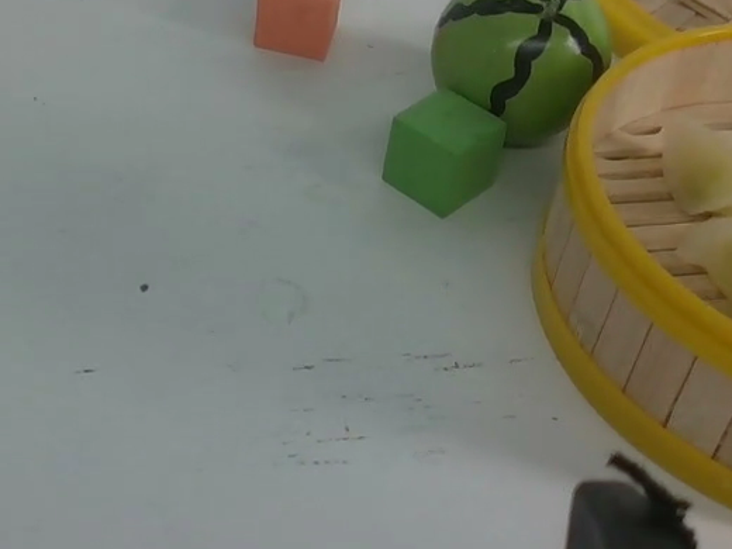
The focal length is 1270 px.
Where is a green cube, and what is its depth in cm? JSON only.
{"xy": [445, 152], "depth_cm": 51.0}
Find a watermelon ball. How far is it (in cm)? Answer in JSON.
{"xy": [521, 52], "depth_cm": 52.2}
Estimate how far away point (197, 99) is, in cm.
58.1
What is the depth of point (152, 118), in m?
0.564
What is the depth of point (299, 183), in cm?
53.8
